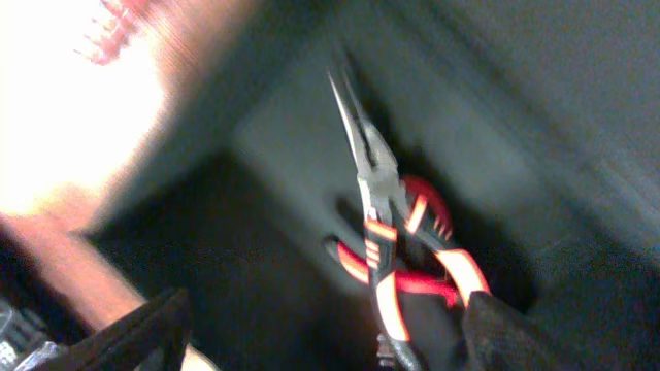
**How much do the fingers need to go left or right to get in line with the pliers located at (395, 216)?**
34 millimetres to the right

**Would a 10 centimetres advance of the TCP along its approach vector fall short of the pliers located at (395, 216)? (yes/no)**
no

